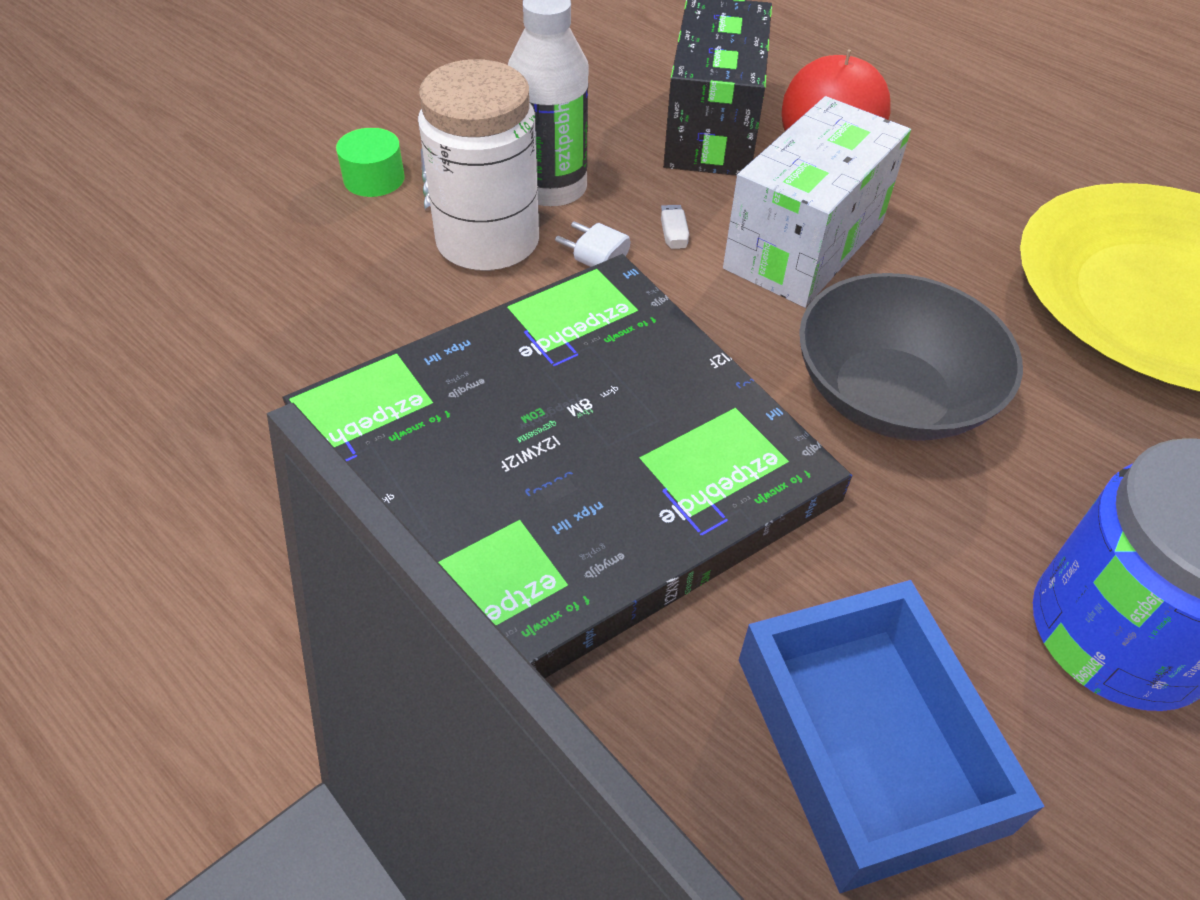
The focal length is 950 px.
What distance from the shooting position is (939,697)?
1.424 ft

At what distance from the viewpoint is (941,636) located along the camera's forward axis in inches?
17.08

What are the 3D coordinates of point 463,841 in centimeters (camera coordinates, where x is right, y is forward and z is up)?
(-4.1, 28.4, -11.6)

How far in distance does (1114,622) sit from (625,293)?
0.32 meters

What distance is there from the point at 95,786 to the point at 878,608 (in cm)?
36.1

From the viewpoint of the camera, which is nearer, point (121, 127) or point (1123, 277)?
point (1123, 277)

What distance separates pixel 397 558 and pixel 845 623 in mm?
278

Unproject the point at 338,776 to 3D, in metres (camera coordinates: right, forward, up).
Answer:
(-0.104, 0.379, -0.130)

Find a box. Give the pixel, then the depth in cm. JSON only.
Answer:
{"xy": [717, 86], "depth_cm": 66.0}

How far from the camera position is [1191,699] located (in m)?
0.44

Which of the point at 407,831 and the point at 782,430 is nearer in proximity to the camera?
the point at 407,831

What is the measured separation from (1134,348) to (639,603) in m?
0.37

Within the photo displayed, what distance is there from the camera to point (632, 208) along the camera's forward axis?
0.69m

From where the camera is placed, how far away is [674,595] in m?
0.48

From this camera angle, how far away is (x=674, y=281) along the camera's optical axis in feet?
2.09

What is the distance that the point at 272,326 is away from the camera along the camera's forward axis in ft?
1.98

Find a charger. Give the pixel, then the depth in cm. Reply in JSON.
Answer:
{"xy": [596, 244], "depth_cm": 63.1}

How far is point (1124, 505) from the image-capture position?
403mm

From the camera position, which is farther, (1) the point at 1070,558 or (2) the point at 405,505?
(2) the point at 405,505
